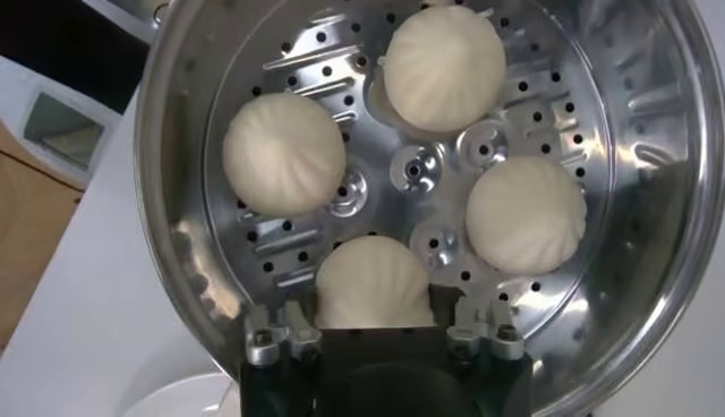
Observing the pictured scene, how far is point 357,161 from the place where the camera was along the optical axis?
9.91 inches

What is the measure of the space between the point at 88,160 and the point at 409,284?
1.014 m

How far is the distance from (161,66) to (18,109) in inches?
39.58

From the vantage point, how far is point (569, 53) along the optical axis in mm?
250

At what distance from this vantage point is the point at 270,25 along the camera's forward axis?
23.9cm

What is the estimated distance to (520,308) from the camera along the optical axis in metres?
0.253

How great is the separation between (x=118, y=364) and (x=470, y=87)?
43.6 cm

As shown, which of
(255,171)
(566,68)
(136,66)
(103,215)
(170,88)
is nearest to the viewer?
(170,88)

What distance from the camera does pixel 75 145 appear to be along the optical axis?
934 mm

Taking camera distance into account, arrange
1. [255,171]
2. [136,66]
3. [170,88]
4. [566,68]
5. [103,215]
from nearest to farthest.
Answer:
[170,88]
[255,171]
[566,68]
[103,215]
[136,66]

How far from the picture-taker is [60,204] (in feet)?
3.555

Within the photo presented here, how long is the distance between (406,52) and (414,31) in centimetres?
1.2

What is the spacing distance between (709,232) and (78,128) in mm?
1191

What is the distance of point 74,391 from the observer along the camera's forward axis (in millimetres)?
392

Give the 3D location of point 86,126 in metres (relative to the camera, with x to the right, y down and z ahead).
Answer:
(-0.703, -0.224, 0.931)

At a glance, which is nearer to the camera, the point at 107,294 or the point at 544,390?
the point at 544,390

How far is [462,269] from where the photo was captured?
0.254m

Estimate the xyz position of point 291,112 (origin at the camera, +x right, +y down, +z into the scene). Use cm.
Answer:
(-4.3, -6.0, 21.7)

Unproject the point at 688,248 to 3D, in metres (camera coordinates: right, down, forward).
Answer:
(0.168, 0.017, 0.192)

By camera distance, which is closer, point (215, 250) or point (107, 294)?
point (215, 250)

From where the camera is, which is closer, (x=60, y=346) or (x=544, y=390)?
(x=544, y=390)

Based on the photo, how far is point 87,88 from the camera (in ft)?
2.619

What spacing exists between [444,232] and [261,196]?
12.2 cm
